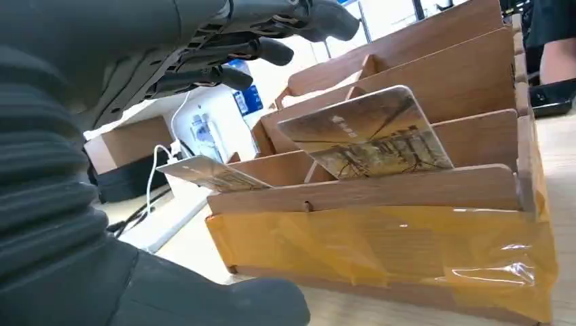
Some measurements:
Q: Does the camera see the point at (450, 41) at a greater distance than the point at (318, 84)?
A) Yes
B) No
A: B)
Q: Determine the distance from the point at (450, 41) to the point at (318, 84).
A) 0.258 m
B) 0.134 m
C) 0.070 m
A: B)
